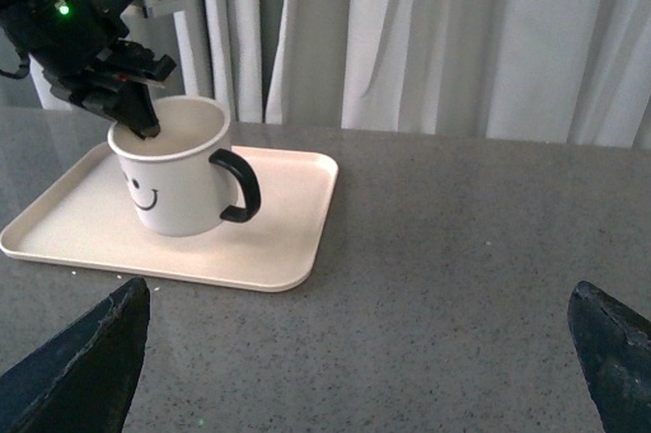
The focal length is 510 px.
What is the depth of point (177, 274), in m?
0.440
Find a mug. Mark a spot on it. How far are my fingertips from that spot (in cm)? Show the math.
Where the fingertips would meet: at (358, 295), depth ≈ 10.0 cm
Mug: at (183, 172), depth ≈ 40.5 cm
Ahead = object depth − fingertip depth = 40.5 − 10.0 = 30.5 cm
Right of the fingertips ≈ -11.5 cm
Down from the fingertips ≈ -3.0 cm
Total distance = √(ahead² + right² + down²) = √(30.5² + (-11.5)² + (-3.0)²) = 32.7 cm
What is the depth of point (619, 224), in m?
0.509
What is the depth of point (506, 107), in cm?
63.0
